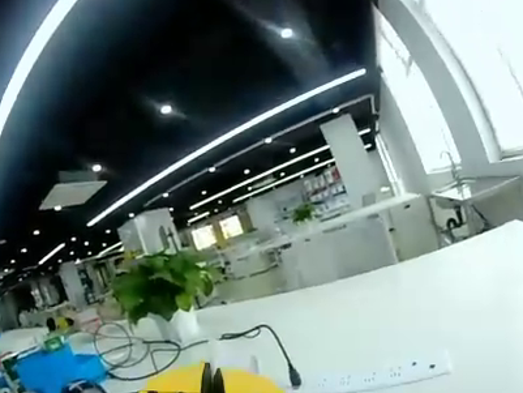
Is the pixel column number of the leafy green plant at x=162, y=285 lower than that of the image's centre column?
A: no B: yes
B
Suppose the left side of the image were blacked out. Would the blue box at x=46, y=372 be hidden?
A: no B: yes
B
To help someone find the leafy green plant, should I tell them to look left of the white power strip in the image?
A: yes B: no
A
